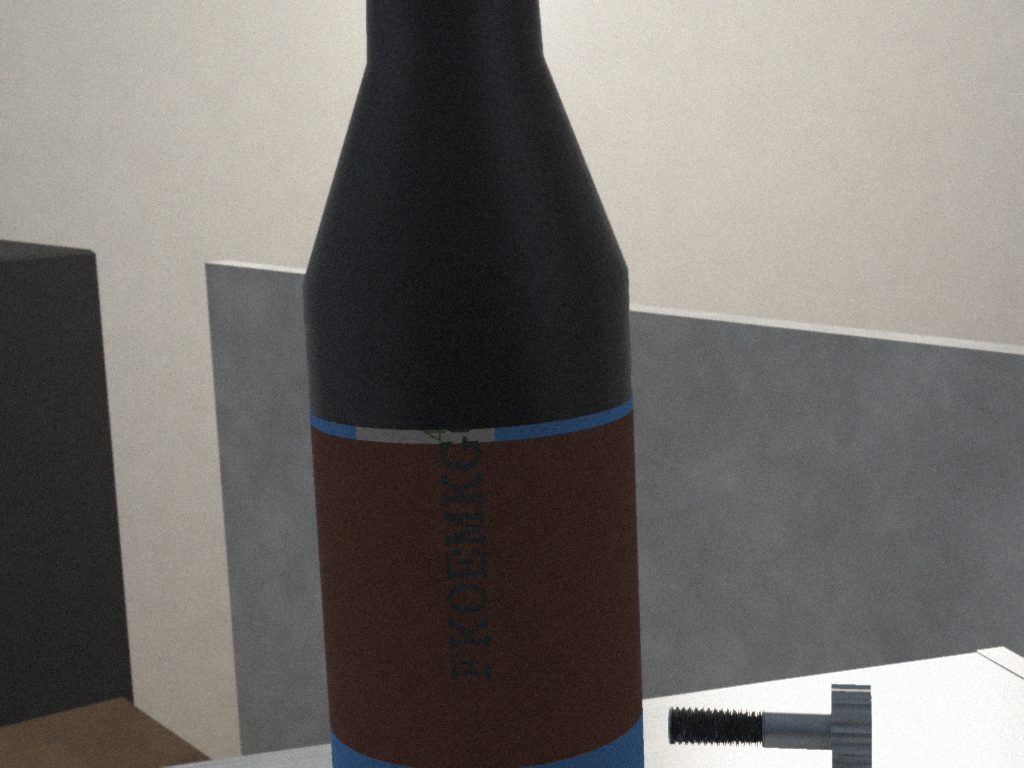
1. distance the bolt near 788,727 and the spot at 671,187
Use inches. Leave out the unit.
113.5
2. What's the z-distance of the spot at 211,211 from the camera (inches)? Leave out the unit.
121.5
3. Which lies at a shorter distance from the camera: the bolt near 788,727 or the spot at 520,576?
spot at 520,576
4. From the camera, how far is the spot at 882,413 (inches)? Leave out the unit.
30.3
5. the spot at 778,691 vs the spot at 671,187, which is further away
spot at 671,187
